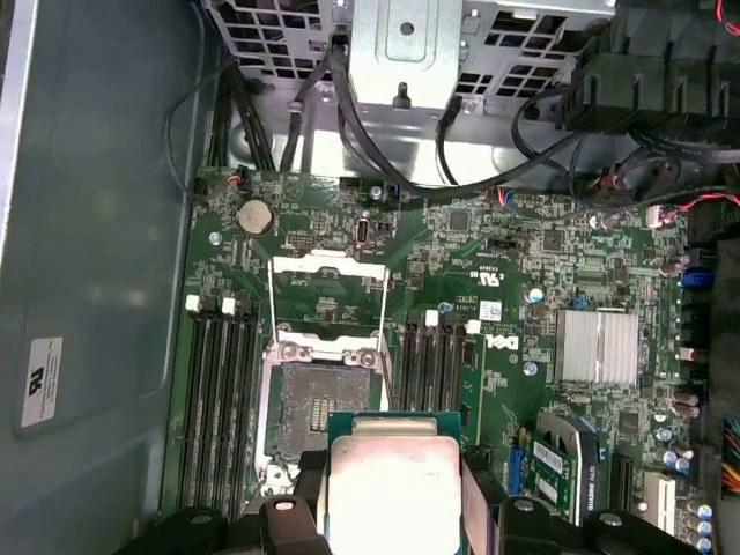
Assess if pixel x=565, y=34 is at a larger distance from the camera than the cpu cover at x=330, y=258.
no

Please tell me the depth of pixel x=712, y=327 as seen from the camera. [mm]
248mm

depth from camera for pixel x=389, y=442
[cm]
14.8cm

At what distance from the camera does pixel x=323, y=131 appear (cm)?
29.8cm

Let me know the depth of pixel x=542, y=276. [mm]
278mm

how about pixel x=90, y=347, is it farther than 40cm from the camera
no

